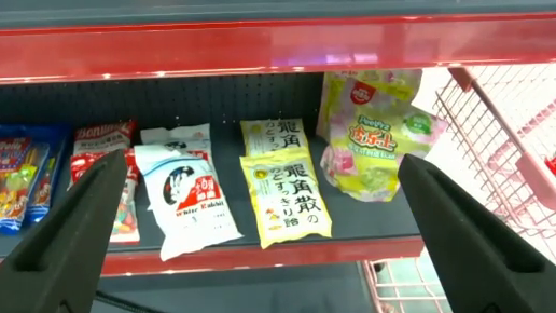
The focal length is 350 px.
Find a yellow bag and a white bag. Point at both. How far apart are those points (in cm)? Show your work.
Yellow bag: at (288, 185), depth ≈ 62.3 cm
White bag: at (185, 190), depth ≈ 58.0 cm
Gap across the image ≈ 17.4 cm
Depth gap = 62.3 − 58.0 = 4.3 cm
Straight-line distance = √(gap across the image² + depth gap²) = √(17.4² + 4.3²) = 17.9 cm
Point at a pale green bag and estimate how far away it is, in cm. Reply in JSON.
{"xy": [367, 136], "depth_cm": 55.6}
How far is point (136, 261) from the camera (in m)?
0.56
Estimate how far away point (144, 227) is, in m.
0.59
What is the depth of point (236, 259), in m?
0.58
